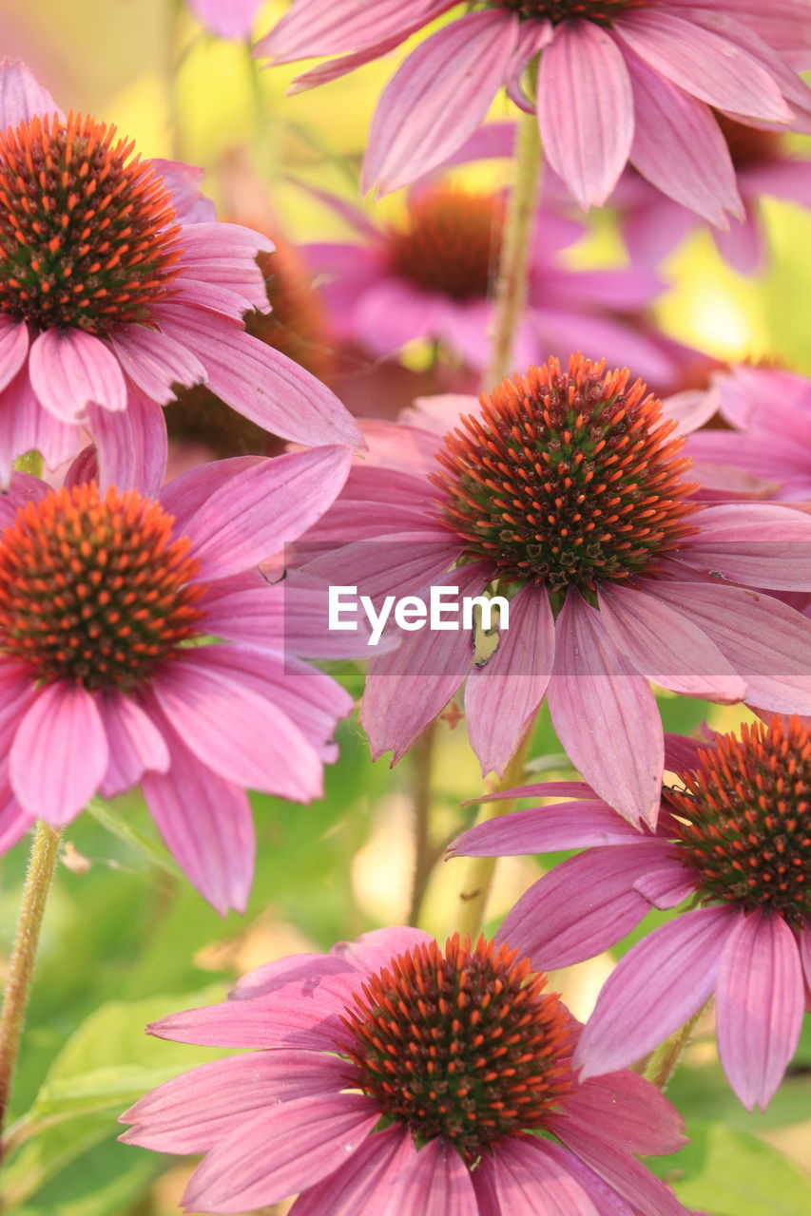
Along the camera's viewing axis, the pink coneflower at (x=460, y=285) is 444 mm out.
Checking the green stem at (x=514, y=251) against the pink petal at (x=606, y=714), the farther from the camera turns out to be the green stem.
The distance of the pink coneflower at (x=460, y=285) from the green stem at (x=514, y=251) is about 88 mm.
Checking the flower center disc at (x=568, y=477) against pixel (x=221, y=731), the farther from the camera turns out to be the flower center disc at (x=568, y=477).
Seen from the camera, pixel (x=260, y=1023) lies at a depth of 278 mm.
